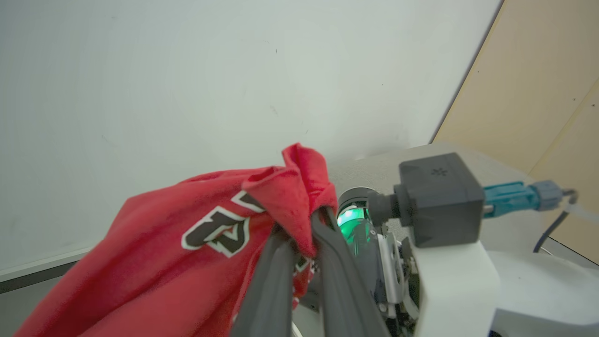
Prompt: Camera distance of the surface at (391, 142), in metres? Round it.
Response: 1.27 m

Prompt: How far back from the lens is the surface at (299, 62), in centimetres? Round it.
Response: 68 cm

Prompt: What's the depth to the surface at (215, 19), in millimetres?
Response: 500 mm

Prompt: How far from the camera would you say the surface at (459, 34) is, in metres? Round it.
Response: 1.14 m

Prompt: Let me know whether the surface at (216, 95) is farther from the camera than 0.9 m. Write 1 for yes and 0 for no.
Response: 0

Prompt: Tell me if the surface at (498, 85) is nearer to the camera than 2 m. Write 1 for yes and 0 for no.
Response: 1

